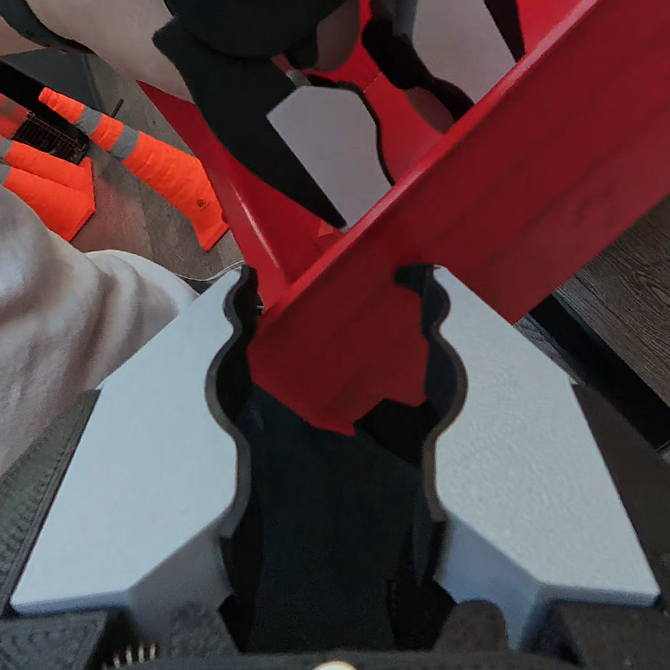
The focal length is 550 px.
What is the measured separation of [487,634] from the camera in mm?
59

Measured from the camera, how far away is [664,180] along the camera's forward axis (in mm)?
166

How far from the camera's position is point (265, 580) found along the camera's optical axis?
33.3cm

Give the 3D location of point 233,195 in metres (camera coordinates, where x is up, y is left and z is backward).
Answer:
(0.072, 0.051, -0.280)

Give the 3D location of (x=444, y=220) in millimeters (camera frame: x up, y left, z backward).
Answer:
(30, -29, -141)

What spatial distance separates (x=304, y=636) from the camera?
33.3 cm

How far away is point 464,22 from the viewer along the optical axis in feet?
0.50

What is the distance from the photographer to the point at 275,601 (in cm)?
33.3

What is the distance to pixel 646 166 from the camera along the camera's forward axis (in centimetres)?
15.7

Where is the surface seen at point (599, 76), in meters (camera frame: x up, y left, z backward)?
(0.061, -0.063, -0.126)

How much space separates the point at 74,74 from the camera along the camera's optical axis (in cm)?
370.2

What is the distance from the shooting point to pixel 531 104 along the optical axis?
125mm
